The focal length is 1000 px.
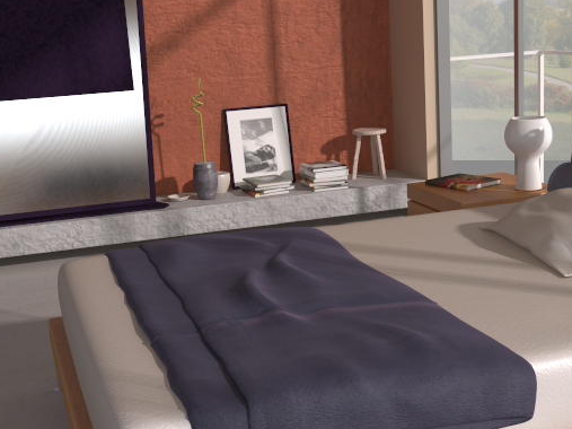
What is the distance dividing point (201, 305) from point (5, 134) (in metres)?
3.48

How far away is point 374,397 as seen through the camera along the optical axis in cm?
240

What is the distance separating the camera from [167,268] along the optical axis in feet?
11.8

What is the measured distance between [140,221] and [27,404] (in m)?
2.48

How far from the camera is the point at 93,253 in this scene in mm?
6539

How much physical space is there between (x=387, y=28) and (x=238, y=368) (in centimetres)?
507

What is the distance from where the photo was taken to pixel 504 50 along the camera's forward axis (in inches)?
912

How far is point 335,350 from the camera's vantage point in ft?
8.55

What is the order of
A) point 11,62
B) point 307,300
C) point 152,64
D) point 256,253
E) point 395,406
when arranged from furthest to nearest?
point 152,64 > point 11,62 > point 256,253 > point 307,300 > point 395,406

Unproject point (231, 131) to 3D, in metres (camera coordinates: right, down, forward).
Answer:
(-0.37, -0.57, 6.98)

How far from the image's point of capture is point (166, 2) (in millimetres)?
6744

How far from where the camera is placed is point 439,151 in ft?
22.5

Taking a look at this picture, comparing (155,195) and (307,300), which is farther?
(155,195)

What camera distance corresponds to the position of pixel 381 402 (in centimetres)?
240

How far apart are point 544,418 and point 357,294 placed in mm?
763

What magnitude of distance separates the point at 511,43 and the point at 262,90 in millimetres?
17176

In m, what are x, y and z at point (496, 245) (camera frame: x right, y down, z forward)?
(0.79, 0.12, 3.73)

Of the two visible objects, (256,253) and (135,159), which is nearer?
(256,253)

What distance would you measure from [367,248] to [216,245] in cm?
59

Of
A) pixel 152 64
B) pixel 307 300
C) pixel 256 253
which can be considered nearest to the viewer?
pixel 307 300

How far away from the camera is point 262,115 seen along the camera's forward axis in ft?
23.1

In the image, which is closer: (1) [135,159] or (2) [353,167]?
(1) [135,159]

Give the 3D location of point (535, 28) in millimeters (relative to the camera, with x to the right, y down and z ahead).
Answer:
(5642, -4188, 22818)
